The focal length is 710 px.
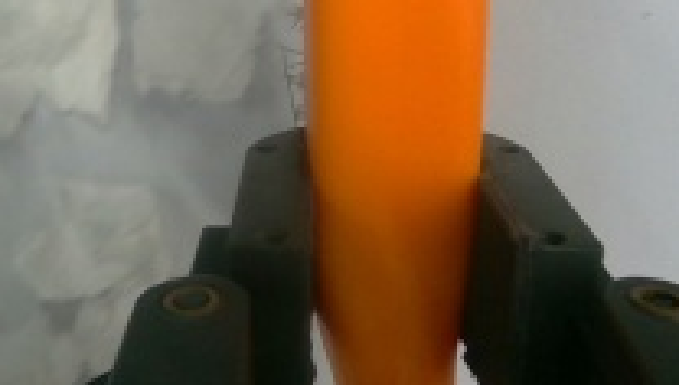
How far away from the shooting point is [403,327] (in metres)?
0.092

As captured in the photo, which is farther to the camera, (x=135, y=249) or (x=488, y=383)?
(x=135, y=249)

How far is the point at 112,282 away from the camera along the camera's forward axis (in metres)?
0.179

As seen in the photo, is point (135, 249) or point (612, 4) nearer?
point (135, 249)

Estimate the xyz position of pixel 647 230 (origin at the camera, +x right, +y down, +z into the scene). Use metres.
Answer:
(0.089, 0.011, 0.208)

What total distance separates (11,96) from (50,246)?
1.54 inches

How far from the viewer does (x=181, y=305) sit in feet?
0.239

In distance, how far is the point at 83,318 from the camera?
176 millimetres

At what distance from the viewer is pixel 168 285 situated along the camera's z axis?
2.93 inches

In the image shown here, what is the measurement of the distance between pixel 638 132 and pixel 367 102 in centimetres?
15.0

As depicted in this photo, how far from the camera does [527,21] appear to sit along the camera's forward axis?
0.204 m

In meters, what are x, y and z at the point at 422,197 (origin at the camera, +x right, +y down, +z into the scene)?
(0.010, 0.000, 0.088)

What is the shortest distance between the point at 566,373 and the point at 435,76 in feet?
0.119

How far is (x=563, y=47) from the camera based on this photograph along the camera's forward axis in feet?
0.676

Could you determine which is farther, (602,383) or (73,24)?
(73,24)

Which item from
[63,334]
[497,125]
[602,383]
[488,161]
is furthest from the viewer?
[497,125]

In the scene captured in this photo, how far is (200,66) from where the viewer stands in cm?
18.5

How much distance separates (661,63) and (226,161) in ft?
0.432

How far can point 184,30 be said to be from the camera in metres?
0.185

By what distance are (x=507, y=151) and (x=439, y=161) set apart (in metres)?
0.017

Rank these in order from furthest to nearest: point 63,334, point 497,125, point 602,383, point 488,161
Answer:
1. point 497,125
2. point 63,334
3. point 488,161
4. point 602,383

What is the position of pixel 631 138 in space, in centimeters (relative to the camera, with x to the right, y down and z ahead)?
(8.5, -1.6, 20.9)

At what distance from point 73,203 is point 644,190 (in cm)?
15.9
